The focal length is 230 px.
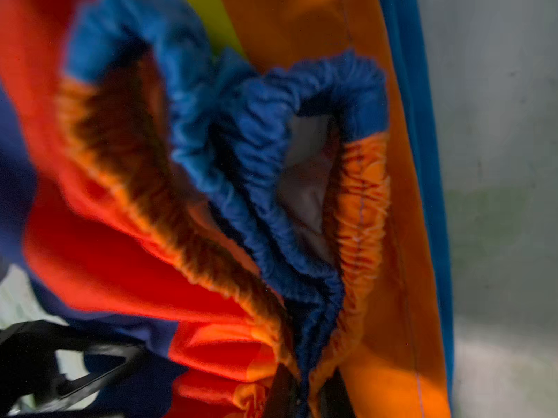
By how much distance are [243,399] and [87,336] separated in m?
0.132

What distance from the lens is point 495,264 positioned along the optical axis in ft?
0.252

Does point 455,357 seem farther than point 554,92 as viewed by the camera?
Yes

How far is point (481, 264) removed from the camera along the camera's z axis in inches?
3.10

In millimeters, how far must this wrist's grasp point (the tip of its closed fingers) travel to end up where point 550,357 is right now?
91

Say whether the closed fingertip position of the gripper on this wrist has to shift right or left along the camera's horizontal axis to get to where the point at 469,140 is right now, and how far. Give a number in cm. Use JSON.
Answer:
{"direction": "right", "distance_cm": 5.6}

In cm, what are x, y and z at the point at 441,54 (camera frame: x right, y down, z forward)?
(5.4, -4.8, 7.3)

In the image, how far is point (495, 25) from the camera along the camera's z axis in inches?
2.58

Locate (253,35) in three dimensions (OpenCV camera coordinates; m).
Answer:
(-0.007, -0.048, 0.072)

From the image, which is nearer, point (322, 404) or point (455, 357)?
point (322, 404)

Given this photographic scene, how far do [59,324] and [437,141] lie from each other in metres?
0.256

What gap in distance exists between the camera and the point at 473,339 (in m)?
0.084

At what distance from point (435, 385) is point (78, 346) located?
22.5 cm

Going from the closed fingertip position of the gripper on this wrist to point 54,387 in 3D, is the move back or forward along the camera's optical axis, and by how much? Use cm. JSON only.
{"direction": "forward", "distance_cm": 8.3}

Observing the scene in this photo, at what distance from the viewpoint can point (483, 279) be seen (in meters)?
0.079

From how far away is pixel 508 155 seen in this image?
70 millimetres

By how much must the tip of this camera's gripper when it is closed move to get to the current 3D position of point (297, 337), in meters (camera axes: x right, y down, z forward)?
(-0.002, -0.010, -0.010)

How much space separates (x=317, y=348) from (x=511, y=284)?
0.238 ft

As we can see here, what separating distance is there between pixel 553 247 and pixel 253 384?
13.8cm

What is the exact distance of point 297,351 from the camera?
3.10 inches

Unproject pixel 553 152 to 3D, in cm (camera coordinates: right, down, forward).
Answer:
(8.4, -1.6, 6.4)

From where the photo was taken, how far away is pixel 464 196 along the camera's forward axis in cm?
7.8

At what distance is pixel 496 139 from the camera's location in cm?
7.0
